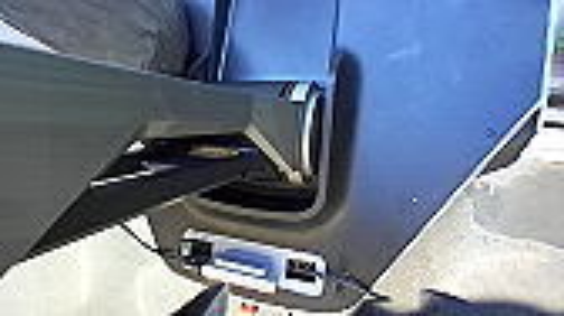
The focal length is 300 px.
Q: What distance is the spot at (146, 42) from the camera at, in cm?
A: The spot at (146, 42) sits about 34.0 centimeters away.
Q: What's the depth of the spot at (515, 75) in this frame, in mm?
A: Maybe 315 millimeters.
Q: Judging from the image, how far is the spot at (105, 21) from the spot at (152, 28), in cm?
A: approx 5.7 centimeters
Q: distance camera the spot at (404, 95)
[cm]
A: Somewhere near 30.8 centimeters.
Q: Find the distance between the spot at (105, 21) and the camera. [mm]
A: Roughly 289 millimeters.
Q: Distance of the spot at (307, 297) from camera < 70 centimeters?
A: yes
